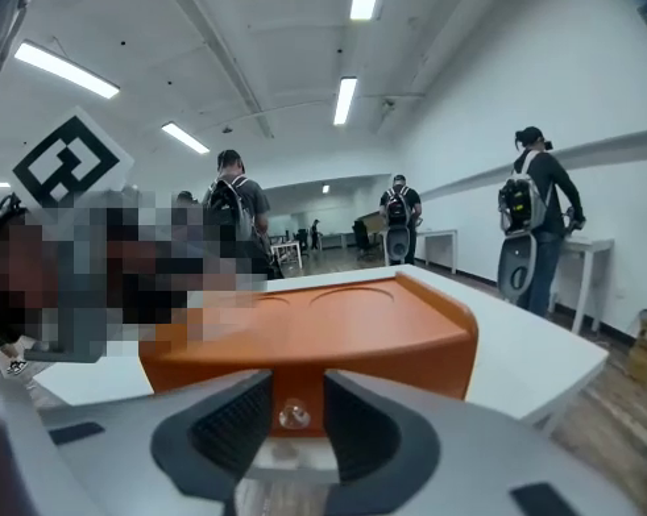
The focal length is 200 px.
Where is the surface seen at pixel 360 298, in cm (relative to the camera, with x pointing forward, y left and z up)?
(19.6, -3.7, -4.0)

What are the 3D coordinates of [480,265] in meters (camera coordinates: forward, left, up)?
(2.508, -2.233, -0.066)

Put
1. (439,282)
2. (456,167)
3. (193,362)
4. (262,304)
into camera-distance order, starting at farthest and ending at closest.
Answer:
(456,167), (439,282), (262,304), (193,362)

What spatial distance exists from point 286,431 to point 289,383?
0.043 meters

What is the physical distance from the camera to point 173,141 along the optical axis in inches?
131.83

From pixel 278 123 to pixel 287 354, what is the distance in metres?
4.749

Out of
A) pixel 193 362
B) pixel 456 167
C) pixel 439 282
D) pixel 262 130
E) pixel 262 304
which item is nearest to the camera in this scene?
pixel 193 362

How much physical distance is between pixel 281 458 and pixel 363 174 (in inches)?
192.74

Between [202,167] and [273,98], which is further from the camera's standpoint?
[202,167]

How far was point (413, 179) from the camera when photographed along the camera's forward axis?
3.885 m

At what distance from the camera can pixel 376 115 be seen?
3.691m

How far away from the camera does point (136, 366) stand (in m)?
0.180

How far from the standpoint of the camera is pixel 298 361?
10.5 centimetres

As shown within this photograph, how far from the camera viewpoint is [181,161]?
3.876 m

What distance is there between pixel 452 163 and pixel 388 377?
352.5 centimetres

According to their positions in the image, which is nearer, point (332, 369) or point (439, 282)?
point (332, 369)

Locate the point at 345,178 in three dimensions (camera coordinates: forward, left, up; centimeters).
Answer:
(450.6, -53.9, 184.2)

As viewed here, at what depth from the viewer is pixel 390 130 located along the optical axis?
420.1 cm

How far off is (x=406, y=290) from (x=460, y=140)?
329.4 centimetres

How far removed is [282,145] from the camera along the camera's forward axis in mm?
4215

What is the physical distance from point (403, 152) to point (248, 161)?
3.449 meters

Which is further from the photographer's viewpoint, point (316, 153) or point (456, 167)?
point (316, 153)

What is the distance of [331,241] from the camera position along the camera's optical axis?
6128mm
